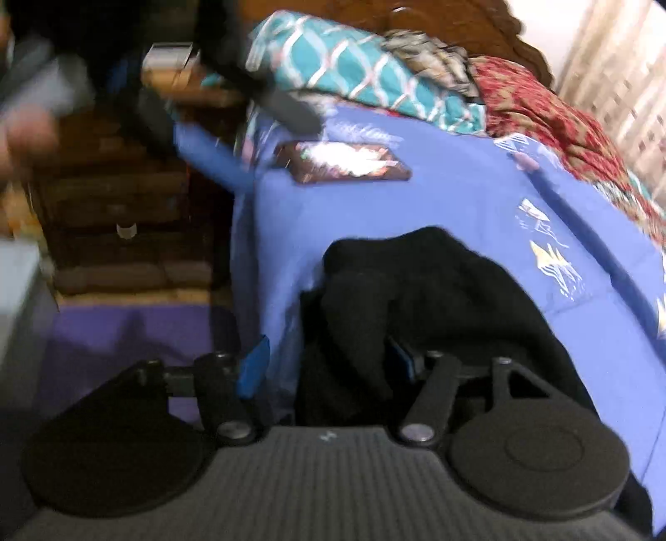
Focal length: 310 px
pixel 188,383-to-pixel 278,281 depth gap - 105 millimetres.
pixel 384,164 z distance from camera - 325 millimetres.
pixel 386,168 depth - 321 millimetres.
